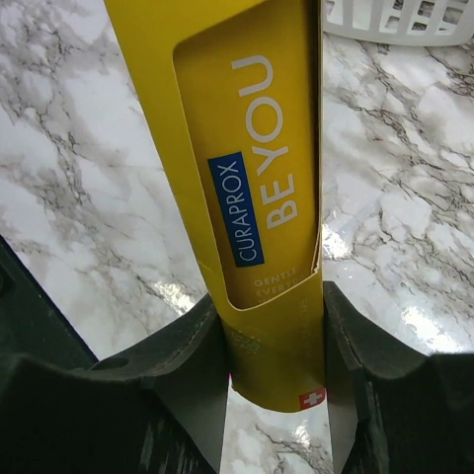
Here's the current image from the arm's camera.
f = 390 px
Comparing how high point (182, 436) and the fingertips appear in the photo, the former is lower.
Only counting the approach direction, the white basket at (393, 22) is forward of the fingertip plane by 0.24m.
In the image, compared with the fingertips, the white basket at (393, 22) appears higher.
